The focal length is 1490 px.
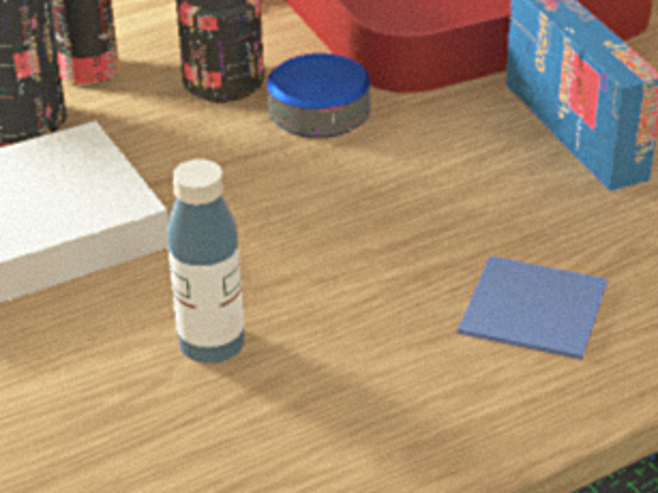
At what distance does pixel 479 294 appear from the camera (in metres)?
1.05

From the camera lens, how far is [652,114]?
112.2 cm

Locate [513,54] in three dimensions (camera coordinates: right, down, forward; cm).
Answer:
(15.4, -16.0, 124.8)

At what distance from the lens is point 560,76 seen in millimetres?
1179

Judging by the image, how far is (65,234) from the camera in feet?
3.48

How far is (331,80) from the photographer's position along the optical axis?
1.22 metres

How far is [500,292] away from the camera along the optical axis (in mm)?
1048

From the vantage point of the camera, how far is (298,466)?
36.33 inches

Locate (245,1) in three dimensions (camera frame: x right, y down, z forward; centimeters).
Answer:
(-6.7, -19.8, 121.3)

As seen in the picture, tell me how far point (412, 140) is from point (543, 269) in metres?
0.20

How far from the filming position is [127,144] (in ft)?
3.98
